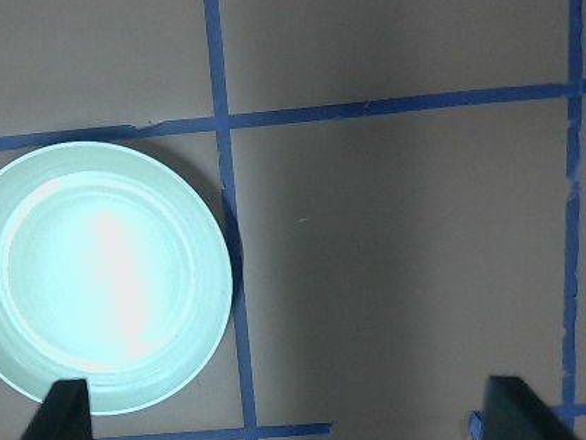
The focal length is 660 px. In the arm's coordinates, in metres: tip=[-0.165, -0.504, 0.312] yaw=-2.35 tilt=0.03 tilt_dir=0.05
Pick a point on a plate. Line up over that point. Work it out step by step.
Plate: at (91, 262)
Where the gripper would land: (273, 211)
Gap right in the picture ≈ -0.130 m
Gap up in the picture ≈ -0.035 m
Picture right, in the arm's axes = (cos(yaw), sin(yaw)) = (cos(-2.35), sin(-2.35)) = (-0.703, -0.711)
Picture up, in the arm's axes = (-sin(yaw), cos(yaw)) = (0.711, -0.703)
Move = gap right · picture right + gap up · picture up = -0.130 · (-0.703, -0.711) + (-0.035) · (0.711, -0.703) = (0.067, 0.117) m
Target = tip + move = (-0.165, -0.504) + (0.067, 0.117) = (-0.098, -0.387) m
Distance to move = √(0.067² + 0.117²) = 0.135 m
Lined up before moving (within 0.02 m)? 0.135 ≥ 0.02, so no
